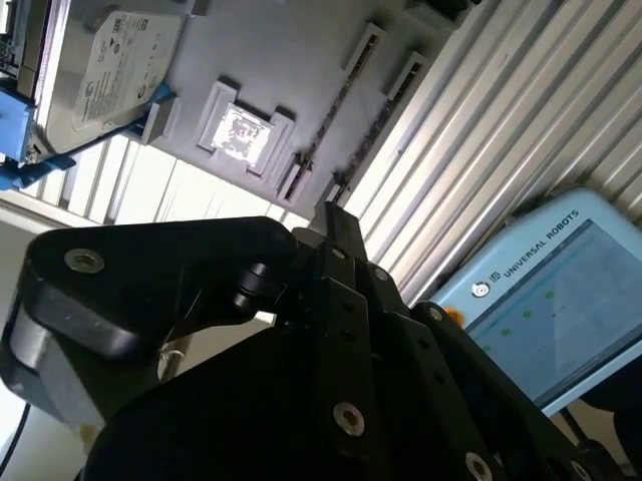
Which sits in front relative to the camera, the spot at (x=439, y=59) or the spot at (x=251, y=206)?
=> spot at (x=439, y=59)
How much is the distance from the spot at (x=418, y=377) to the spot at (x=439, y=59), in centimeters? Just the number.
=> 28.8
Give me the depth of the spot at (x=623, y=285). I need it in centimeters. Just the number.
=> 37.5
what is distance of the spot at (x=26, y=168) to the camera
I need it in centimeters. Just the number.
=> 17.9
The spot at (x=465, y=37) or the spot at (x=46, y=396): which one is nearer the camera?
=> spot at (x=46, y=396)
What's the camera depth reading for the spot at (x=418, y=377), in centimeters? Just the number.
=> 7.9
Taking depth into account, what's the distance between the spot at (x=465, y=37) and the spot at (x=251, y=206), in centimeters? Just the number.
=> 21.9
